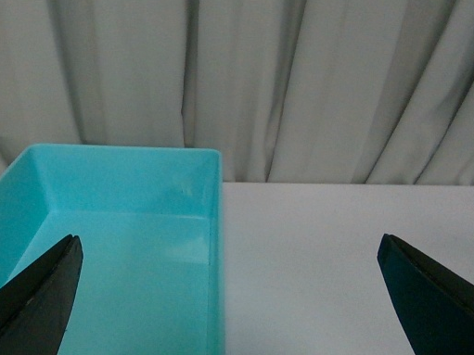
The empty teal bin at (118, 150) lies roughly 37 cm from the fingertips.
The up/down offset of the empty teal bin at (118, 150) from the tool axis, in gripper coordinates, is 15 cm down.
